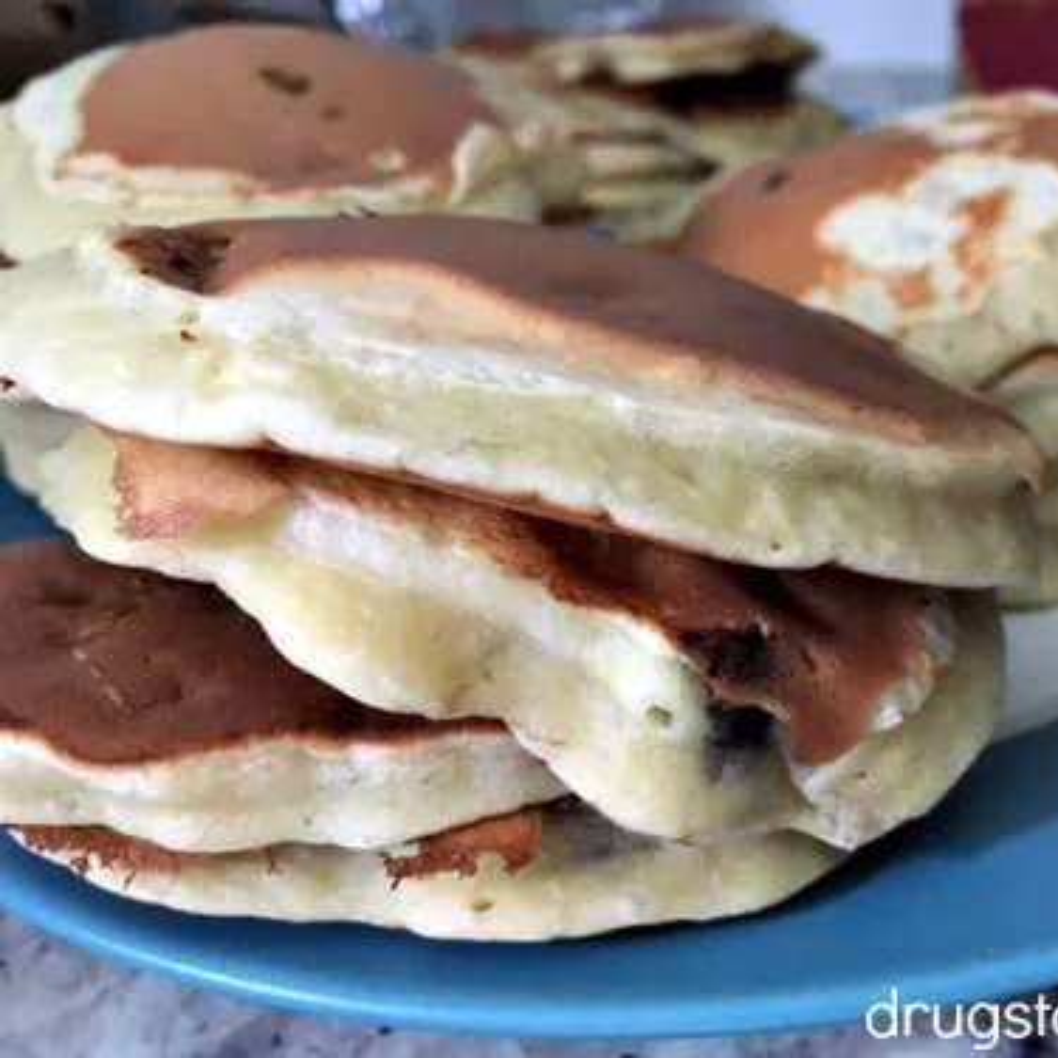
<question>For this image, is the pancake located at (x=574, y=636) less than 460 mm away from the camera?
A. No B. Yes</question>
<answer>B</answer>
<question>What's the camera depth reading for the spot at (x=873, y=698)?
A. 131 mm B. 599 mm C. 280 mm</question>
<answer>C</answer>
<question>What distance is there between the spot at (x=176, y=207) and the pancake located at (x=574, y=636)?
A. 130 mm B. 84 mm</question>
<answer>A</answer>
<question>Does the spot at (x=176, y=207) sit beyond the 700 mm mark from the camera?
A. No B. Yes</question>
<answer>A</answer>
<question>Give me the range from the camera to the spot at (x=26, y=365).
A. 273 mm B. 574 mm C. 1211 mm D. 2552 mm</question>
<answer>A</answer>
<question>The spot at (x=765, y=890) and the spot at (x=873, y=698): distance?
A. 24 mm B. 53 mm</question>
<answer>A</answer>
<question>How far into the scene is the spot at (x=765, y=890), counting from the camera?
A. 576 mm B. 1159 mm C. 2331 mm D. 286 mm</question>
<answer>D</answer>
